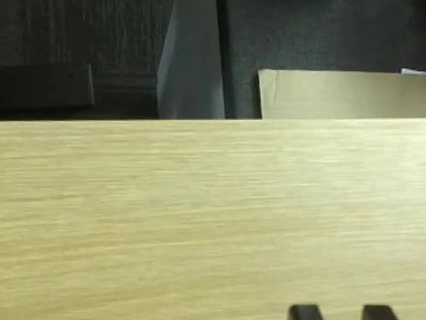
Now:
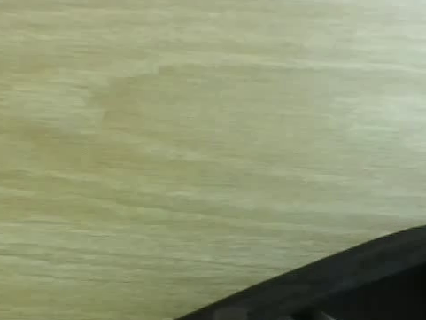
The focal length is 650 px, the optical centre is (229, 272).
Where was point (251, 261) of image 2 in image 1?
out of view
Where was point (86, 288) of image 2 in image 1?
out of view
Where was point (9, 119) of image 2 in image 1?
out of view
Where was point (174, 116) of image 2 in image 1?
out of view
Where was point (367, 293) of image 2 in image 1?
out of view
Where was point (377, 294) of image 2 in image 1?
out of view
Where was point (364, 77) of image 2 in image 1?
out of view
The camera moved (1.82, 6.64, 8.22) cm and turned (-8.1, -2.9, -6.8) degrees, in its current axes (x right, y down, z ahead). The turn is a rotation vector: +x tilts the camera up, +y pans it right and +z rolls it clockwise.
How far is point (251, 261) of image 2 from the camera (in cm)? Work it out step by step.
Match in image 1: out of view, so can't triangulate
Estimated depth ≈ 27.4 cm
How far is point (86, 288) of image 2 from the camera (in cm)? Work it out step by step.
Match in image 1: out of view, so can't triangulate
Estimated depth ≈ 26.5 cm
